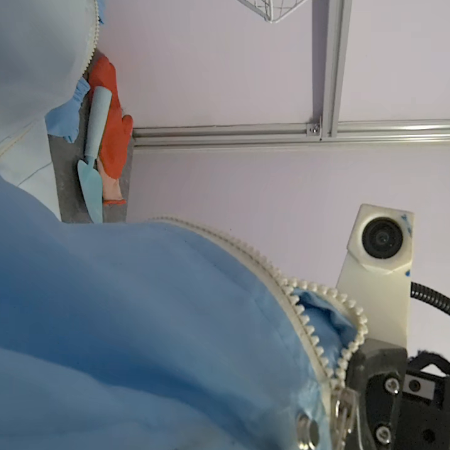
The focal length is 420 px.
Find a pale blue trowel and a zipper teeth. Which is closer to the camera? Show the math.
Pale blue trowel: at (88, 175), depth ~ 62.3 cm
Zipper teeth: at (327, 290), depth ~ 19.0 cm
Depths: 19.0 < 62.3
Closer: zipper teeth
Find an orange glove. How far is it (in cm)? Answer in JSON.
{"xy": [113, 149], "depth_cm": 67.8}
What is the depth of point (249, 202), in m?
0.835
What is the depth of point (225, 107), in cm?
79.7
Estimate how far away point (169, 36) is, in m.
0.648
